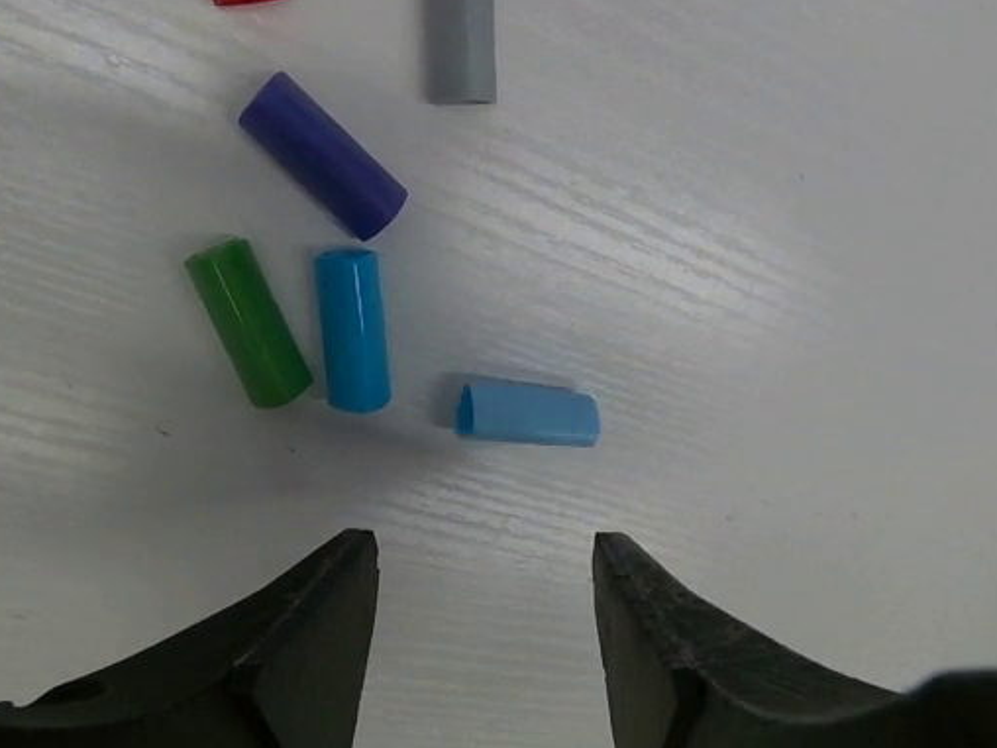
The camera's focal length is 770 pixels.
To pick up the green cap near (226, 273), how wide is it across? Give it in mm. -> About 12 mm
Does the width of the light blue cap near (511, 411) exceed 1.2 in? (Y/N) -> N
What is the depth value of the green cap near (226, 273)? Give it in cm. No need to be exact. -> About 14 cm
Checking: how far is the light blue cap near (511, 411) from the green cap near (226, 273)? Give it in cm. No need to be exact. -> About 6 cm
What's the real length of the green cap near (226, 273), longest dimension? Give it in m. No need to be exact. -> About 0.03 m
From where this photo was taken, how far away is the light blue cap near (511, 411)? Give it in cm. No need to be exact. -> About 16 cm
